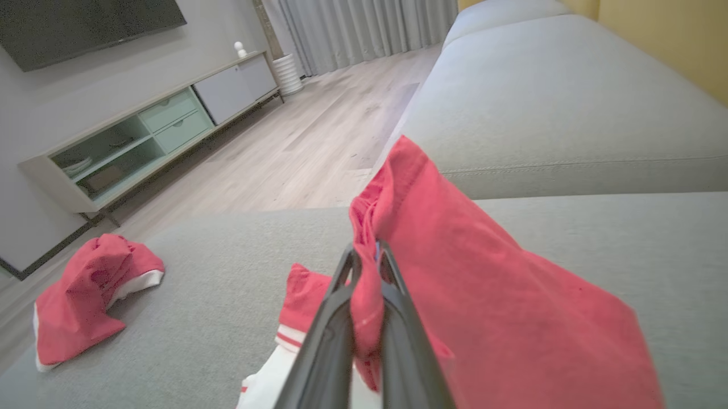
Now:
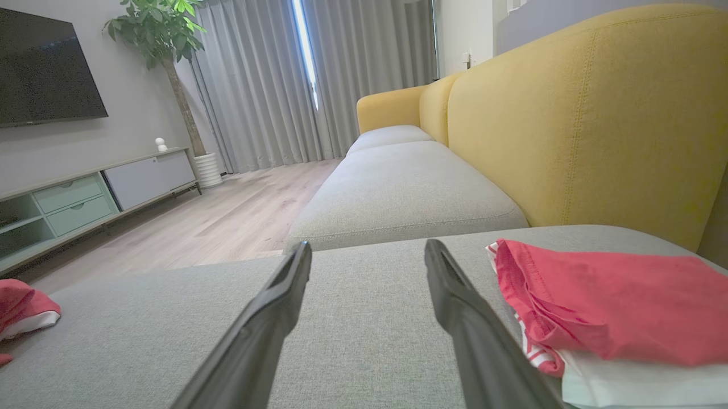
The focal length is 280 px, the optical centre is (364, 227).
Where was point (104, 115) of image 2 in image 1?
[183, 22]
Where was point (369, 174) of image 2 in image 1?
[490, 74]
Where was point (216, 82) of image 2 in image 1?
out of view
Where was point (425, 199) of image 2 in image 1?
[592, 120]
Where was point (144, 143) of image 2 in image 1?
[224, 49]
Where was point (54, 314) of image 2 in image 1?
[158, 273]
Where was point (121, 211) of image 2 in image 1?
[216, 125]
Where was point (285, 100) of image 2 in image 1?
out of view
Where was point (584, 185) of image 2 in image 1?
out of view
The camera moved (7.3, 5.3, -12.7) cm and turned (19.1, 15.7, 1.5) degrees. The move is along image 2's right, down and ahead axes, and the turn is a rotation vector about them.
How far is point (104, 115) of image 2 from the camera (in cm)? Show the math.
In image 1: (183, 22)
Lens distortion: too large to triangulate
Depth: about 218.8 cm
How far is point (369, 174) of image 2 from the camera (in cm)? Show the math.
In image 1: (490, 74)
Lens distortion: small
With the camera's turn undone = (490, 74) rotated by (-19.1, -15.7, -1.5) degrees = (395, 185)
Disparity in x = 395 - 369 = 26 px
Pixels from centre = 395 - 364 = 31 px
Depth = (focal length * move right - pixels from centre * move ahead) / disparity = (280 * 7.3 - 31 * (-12.7)) / 26 = (2044 - (-393.7)) / 26 = 2437.7 / 26 = 93.8 cm
